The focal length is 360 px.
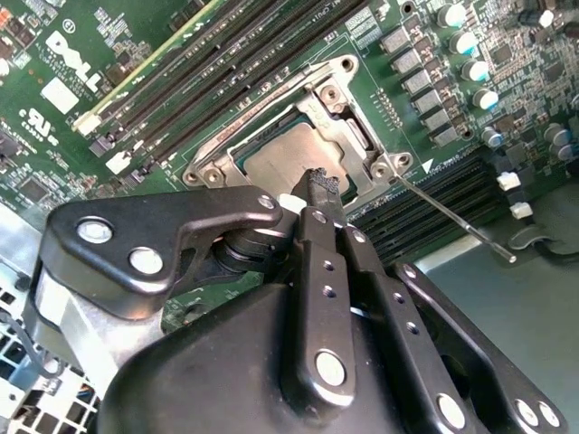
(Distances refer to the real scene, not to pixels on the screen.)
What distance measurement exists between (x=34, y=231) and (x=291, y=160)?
6.74 inches

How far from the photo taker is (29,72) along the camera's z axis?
0.521 ft

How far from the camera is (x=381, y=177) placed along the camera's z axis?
0.18 meters

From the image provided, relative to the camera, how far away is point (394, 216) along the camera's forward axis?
0.20 metres

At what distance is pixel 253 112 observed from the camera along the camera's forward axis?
16.7 centimetres

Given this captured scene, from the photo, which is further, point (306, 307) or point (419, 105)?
point (419, 105)

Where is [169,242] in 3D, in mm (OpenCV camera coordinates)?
(-26, 6, 78)

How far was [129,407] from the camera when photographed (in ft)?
0.17

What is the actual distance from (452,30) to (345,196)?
3.47 inches

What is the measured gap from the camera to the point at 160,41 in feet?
0.50

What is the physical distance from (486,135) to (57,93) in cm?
20.3

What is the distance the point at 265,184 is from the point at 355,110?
0.182 ft

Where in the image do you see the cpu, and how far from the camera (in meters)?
(284, 162), 0.173 meters

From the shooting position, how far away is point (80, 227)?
0.230 feet

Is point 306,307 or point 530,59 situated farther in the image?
point 530,59

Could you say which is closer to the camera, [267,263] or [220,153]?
[267,263]

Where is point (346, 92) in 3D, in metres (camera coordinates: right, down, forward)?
(0.026, -0.055, 0.160)

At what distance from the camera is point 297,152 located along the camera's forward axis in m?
0.17
